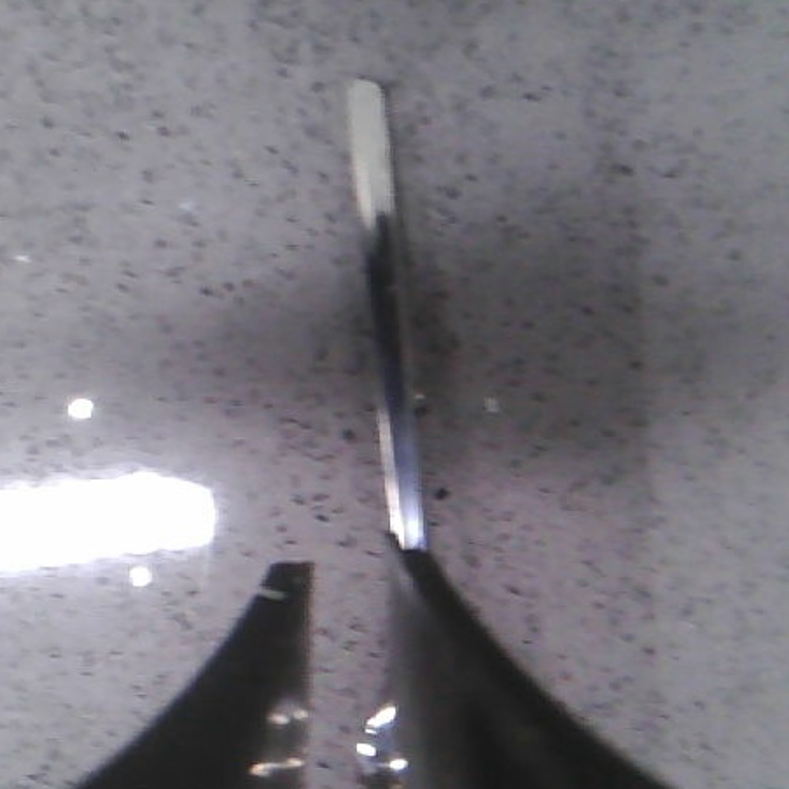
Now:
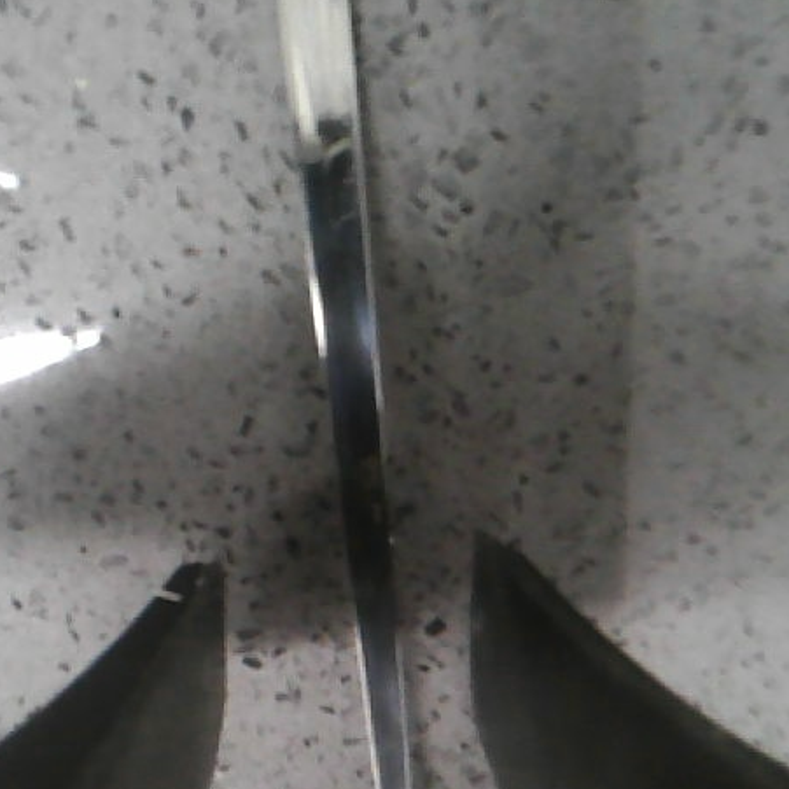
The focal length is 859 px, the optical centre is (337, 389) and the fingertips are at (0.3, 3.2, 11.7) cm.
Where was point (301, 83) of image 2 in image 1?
[366, 188]
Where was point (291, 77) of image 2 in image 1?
[359, 189]
